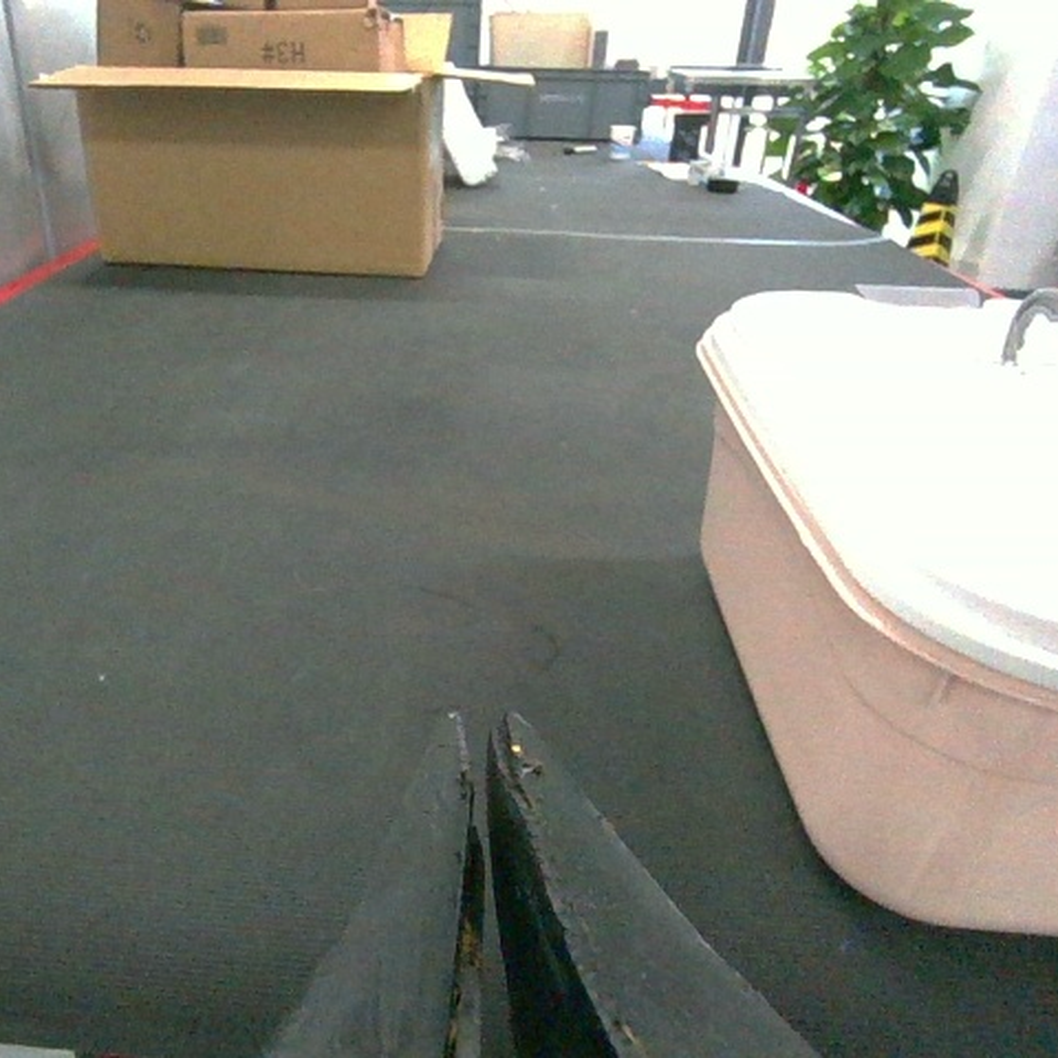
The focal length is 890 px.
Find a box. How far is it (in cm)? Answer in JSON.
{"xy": [364, 38], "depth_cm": 109.3}
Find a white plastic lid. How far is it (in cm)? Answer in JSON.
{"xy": [926, 457], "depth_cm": 31.7}
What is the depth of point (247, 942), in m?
0.34
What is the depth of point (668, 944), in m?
0.07
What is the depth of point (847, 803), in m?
0.32
